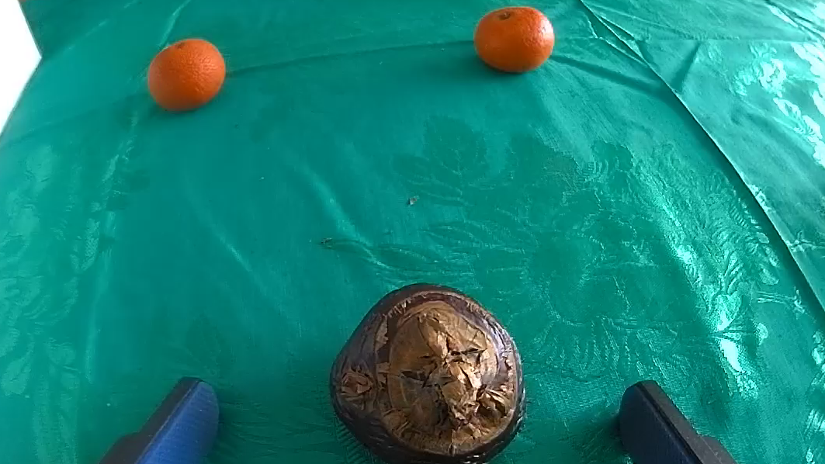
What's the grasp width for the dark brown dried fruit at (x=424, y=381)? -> 40 millimetres.
